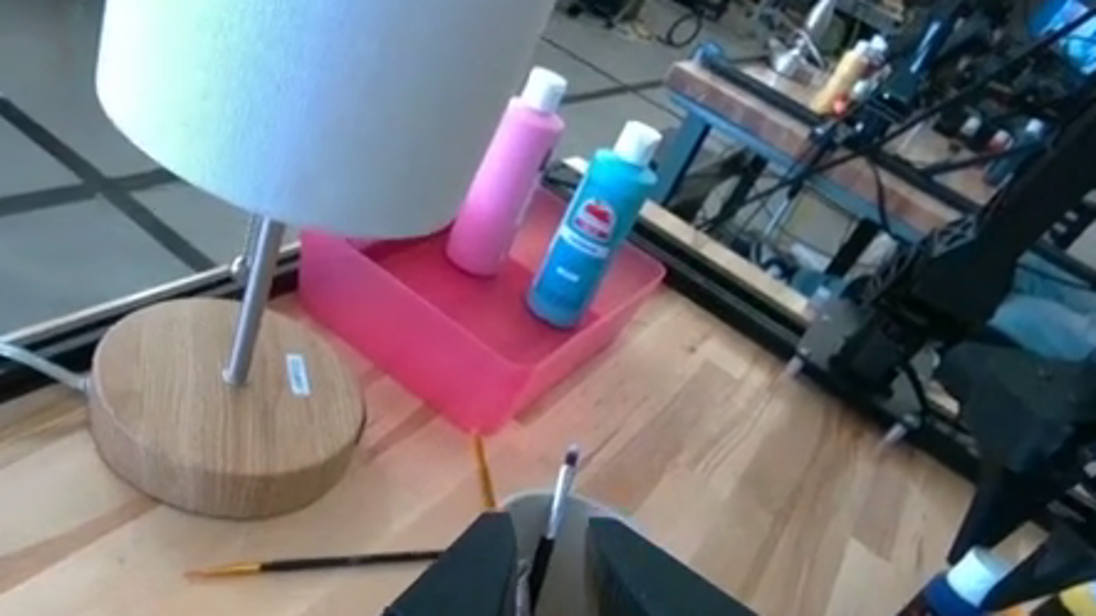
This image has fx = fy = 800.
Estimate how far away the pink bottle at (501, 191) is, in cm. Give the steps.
Physical size: about 16.6 cm
Endpoints: (467, 271), (554, 72)
Size in the image = sqrt((554 - 467)^2 + (271 - 72)^2) = 217 px
Distance from the camera = focal length * physical size / size in the image = 800 * 16.6 / 217 = 61.2 cm
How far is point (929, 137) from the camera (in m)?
1.98
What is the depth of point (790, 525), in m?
0.57
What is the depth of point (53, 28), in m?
2.89
